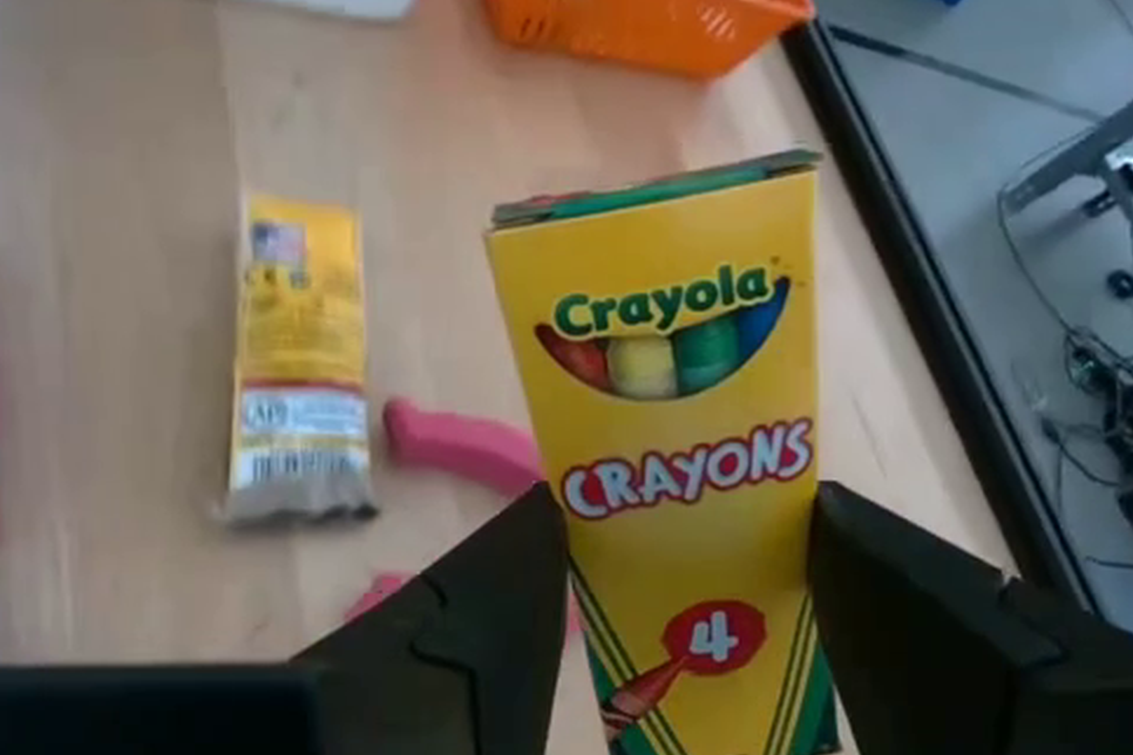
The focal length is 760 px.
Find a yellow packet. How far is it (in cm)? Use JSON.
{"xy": [296, 474], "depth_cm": 19.1}
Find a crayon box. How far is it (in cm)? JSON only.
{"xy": [650, 273], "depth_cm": 8.6}
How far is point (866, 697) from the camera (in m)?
0.09
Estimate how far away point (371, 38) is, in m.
0.29
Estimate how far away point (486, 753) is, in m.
0.06
